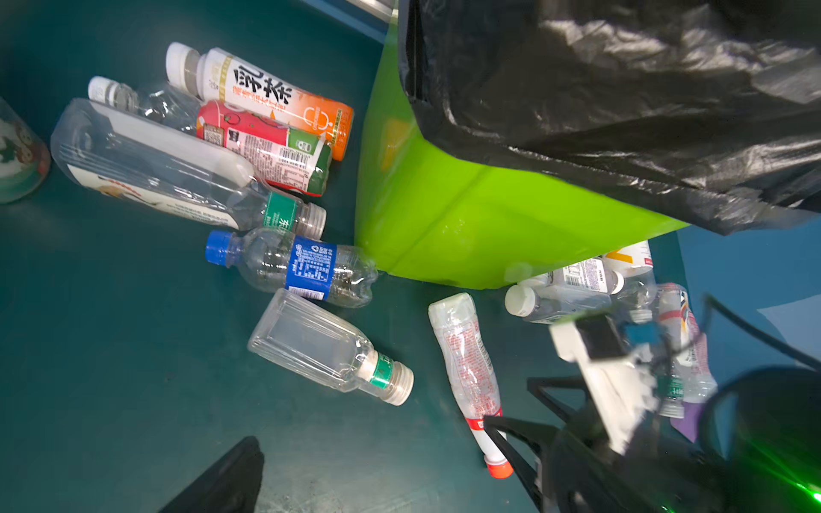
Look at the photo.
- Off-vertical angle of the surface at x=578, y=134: 2°
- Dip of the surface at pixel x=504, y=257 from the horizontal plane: 89°
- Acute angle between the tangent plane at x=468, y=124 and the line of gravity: 3°
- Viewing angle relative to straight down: 31°
